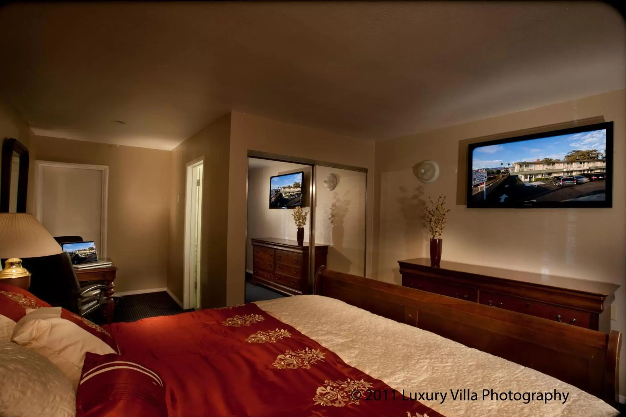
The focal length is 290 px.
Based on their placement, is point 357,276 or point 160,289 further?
point 160,289

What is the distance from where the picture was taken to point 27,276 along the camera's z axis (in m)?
1.93

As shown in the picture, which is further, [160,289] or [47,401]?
[160,289]

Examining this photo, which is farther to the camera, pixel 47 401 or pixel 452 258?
pixel 452 258

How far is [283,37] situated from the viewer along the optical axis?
1725 mm

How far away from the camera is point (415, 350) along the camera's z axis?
1.41 m

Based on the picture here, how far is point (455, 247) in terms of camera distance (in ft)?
10.9

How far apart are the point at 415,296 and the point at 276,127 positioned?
7.60 ft

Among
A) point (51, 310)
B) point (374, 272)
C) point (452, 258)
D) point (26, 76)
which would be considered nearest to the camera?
point (51, 310)

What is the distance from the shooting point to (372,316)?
1.86m

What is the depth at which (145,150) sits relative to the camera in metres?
4.74

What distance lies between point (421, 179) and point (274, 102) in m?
2.00

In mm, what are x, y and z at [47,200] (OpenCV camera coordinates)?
(-3811, -116, 4092)

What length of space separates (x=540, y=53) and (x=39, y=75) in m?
3.56

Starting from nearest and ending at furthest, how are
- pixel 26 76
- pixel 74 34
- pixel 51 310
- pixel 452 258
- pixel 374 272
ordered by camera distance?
1. pixel 51 310
2. pixel 74 34
3. pixel 26 76
4. pixel 452 258
5. pixel 374 272

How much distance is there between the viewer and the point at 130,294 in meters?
4.55

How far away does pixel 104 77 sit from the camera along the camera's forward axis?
2261 mm

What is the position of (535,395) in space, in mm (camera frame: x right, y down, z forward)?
(802, 677, 1062)

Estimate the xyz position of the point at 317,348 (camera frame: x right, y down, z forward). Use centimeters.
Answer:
(2, 70, 146)

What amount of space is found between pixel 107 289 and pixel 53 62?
79.7 inches

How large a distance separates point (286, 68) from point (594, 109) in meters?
2.55

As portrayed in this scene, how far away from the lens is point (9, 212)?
2.46m

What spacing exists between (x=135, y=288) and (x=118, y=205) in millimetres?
1358
